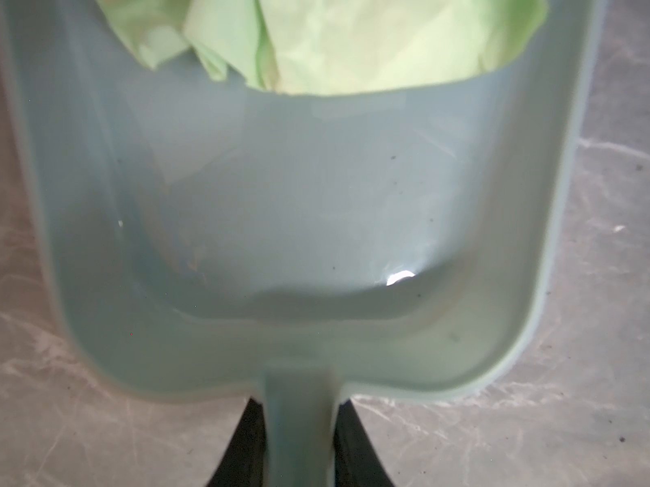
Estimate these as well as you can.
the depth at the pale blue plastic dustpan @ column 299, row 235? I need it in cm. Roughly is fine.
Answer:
9 cm
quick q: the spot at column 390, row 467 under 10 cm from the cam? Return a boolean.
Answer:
false
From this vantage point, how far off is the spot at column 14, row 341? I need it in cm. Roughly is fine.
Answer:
8 cm
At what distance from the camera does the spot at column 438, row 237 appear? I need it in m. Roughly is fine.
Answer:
0.09 m
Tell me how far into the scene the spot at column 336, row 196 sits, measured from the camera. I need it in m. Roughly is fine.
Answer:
0.08 m
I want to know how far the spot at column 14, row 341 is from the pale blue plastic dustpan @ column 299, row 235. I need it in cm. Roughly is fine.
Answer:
10 cm
